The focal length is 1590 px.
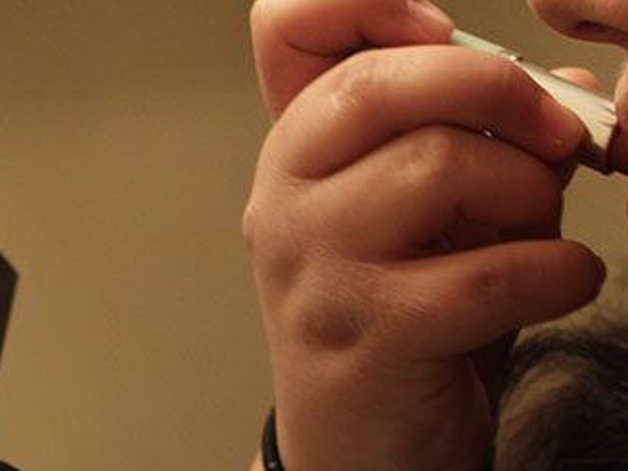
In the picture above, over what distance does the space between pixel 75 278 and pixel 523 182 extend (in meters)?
0.75

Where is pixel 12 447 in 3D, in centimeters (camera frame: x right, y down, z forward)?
(-22, 15, 115)

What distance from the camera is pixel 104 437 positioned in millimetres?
1237

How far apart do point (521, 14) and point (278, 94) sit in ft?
0.54

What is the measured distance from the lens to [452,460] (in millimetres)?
522

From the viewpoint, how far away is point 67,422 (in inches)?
47.1

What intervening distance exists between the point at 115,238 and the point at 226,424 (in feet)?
0.68

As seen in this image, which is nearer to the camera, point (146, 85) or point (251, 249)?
point (251, 249)

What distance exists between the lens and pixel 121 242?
4.06 feet

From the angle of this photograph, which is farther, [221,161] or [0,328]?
[221,161]

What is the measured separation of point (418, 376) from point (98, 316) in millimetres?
758

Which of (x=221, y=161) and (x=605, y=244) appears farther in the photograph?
(x=221, y=161)

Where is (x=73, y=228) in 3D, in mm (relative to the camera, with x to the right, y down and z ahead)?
(-181, -5, 1190)

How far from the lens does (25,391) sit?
3.79 ft

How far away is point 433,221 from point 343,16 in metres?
0.08

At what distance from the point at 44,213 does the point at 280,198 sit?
2.26 feet

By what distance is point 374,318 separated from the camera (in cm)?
48

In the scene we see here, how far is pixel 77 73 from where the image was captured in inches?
46.6

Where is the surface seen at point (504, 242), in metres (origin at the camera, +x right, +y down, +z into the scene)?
(0.06, 0.00, 0.51)

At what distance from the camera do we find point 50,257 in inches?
46.0

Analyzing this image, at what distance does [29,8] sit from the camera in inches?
44.9
